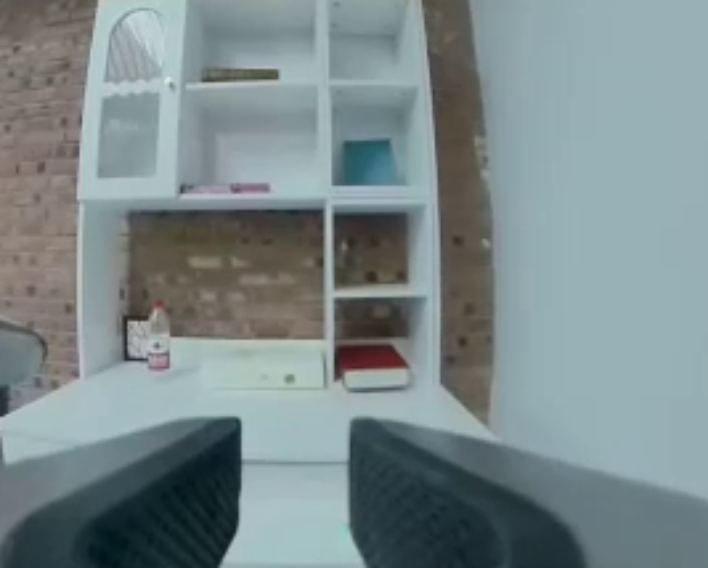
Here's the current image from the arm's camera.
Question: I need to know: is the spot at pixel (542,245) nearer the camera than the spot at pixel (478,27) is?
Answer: Yep.

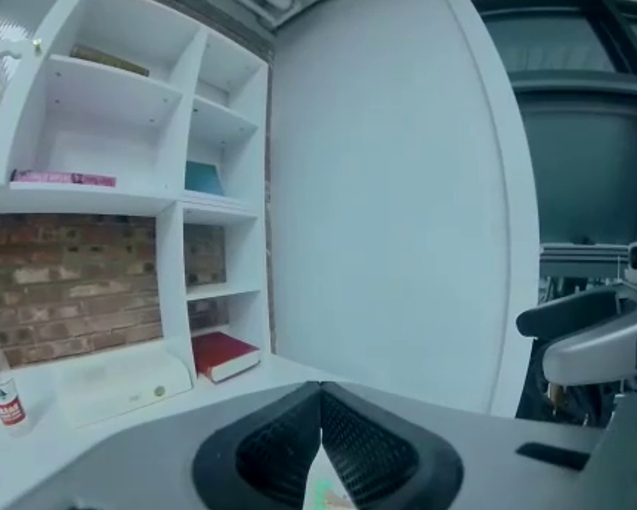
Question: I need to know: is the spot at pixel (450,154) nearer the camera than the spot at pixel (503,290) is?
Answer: Nope.

